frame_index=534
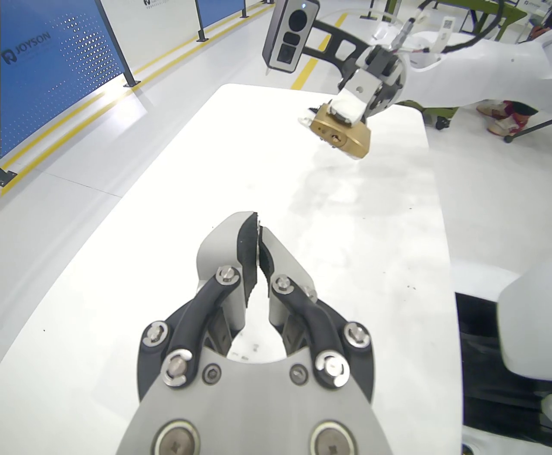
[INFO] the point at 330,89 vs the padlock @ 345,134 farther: The point at 330,89.
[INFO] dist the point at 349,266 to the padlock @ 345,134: 18.8 cm.
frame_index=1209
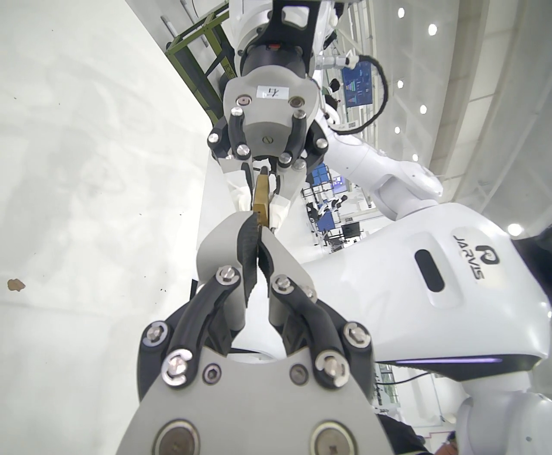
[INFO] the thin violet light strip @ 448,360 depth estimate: 27.8 cm.
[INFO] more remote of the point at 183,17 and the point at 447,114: The point at 447,114.
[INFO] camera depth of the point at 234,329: 9.1 cm.
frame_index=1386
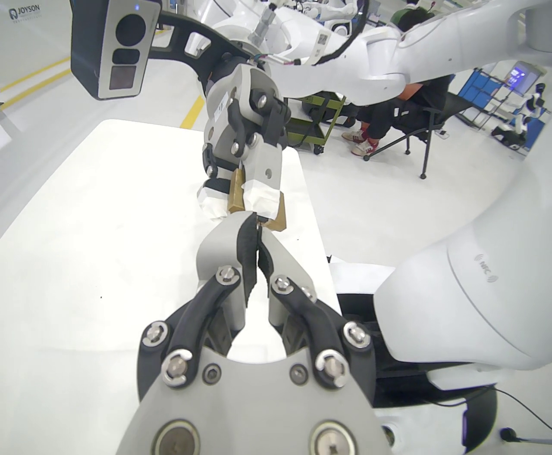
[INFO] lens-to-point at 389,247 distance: 137.6 cm.
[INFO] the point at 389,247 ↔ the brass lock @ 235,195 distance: 153.6 cm.
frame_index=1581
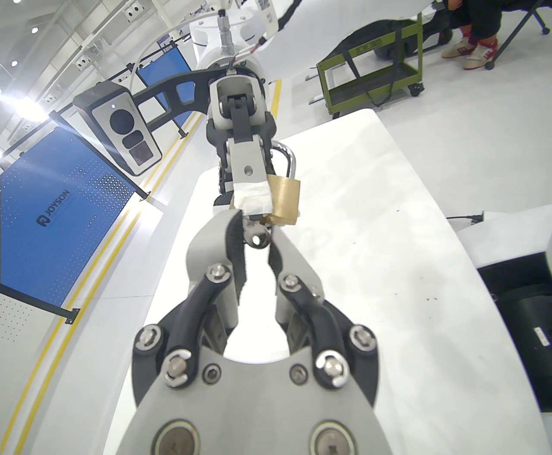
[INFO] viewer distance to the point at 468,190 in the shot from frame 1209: 440.2 cm.
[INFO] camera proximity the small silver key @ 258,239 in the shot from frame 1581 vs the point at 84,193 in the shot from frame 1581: The small silver key @ 258,239 in the shot from frame 1581.
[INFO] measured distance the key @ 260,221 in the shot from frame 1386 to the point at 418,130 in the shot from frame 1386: 235.0 cm.
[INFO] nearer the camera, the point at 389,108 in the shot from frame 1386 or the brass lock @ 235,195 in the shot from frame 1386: The brass lock @ 235,195 in the shot from frame 1386.
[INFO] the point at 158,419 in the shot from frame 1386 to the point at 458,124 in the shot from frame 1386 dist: 601.2 cm.
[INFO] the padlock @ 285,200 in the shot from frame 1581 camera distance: 13.2 cm.
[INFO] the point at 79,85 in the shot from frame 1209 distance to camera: 26.9 cm.
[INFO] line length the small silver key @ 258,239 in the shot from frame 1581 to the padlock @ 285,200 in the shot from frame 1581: 3.2 cm.
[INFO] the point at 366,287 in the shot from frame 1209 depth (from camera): 35.6 cm.
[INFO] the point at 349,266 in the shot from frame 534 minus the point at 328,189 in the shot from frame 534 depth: -8.5 cm.
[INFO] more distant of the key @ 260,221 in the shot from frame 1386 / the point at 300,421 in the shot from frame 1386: The key @ 260,221 in the shot from frame 1386.
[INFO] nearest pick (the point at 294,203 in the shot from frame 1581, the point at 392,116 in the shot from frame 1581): The point at 294,203 in the shot from frame 1581.
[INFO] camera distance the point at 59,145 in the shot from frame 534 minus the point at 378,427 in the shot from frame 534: 147.4 cm.
